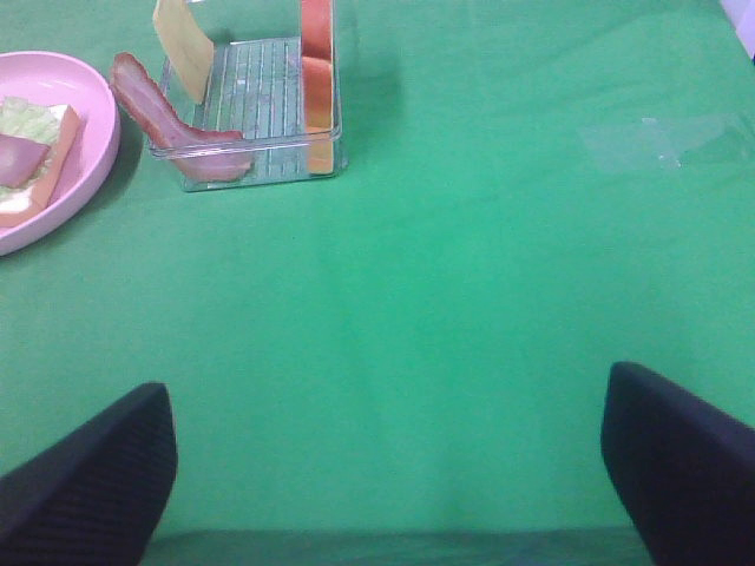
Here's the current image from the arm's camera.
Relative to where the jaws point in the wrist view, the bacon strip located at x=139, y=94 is 0.035 meters up.
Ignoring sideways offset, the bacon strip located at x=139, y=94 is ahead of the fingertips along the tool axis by 0.305 meters.
